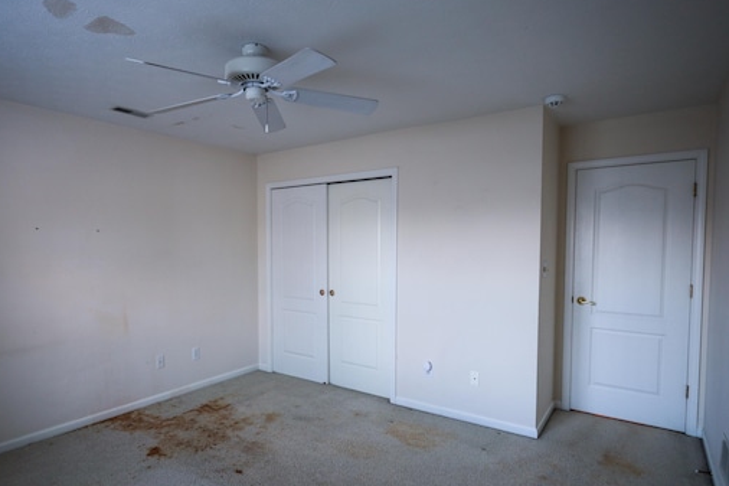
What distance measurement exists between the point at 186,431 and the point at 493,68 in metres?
3.25

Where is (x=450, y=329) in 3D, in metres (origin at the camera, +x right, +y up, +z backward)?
(0.69, -0.71, -3.53)

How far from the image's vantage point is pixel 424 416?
3558mm

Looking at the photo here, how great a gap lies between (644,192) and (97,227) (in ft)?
14.2

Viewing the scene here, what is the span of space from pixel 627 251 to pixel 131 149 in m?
4.15

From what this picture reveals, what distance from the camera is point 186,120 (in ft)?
10.9

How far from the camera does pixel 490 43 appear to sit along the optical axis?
2.21m

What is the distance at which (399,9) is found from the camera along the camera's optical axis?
1857 millimetres

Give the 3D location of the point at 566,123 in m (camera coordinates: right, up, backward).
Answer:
(1.61, 0.95, -3.64)

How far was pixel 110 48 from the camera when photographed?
2.11m

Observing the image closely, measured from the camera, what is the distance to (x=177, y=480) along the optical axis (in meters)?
2.45

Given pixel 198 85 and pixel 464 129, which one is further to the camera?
pixel 464 129

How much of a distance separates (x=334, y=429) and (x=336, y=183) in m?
2.26

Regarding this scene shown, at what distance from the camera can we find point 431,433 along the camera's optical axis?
323cm

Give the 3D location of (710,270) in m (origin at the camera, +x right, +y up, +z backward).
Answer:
(2.43, -0.20, -3.22)

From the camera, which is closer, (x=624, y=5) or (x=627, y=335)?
(x=624, y=5)

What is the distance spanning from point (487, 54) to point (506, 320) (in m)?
1.89

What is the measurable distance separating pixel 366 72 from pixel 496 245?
163 centimetres

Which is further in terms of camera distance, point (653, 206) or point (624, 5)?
point (653, 206)

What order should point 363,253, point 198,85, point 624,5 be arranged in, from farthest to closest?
point 363,253
point 198,85
point 624,5

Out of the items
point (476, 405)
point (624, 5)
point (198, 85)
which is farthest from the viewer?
point (476, 405)

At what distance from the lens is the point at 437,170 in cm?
361

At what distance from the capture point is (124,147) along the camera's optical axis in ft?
11.4
